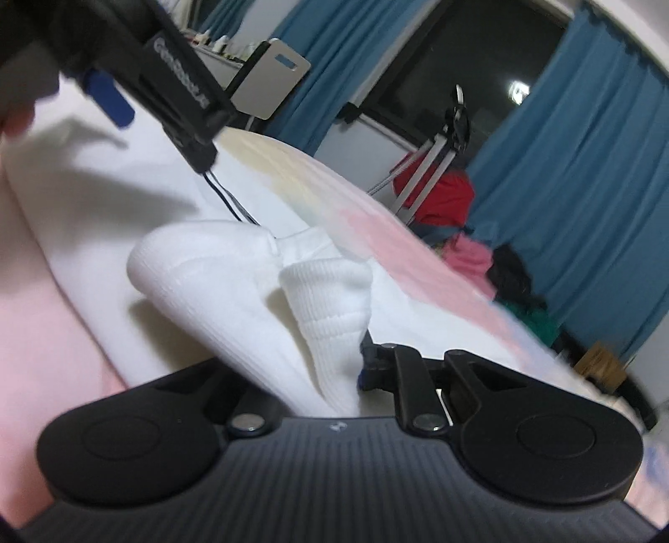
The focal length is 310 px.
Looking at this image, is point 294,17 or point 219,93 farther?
point 294,17

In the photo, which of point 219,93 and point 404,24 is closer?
point 219,93

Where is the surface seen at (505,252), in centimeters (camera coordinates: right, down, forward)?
(80.6, -6.3, 138.7)

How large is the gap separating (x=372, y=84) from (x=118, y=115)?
189.8cm

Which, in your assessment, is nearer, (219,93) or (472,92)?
(219,93)

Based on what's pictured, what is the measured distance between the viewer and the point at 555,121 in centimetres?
122.5

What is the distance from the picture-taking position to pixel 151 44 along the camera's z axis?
85mm

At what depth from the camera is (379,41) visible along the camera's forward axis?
145.4 centimetres

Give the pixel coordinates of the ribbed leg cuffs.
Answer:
(301,300)

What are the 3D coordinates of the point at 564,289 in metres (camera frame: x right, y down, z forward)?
(1.223, 0.132, 1.394)

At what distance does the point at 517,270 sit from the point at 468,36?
145.3 cm

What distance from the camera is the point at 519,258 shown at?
4.404ft

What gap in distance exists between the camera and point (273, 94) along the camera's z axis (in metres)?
1.282

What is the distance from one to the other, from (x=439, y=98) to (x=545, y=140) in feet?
2.184

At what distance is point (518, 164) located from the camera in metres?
1.362

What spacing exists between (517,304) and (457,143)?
0.719 meters

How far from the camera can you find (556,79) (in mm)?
1155

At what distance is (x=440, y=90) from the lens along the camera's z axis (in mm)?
1579
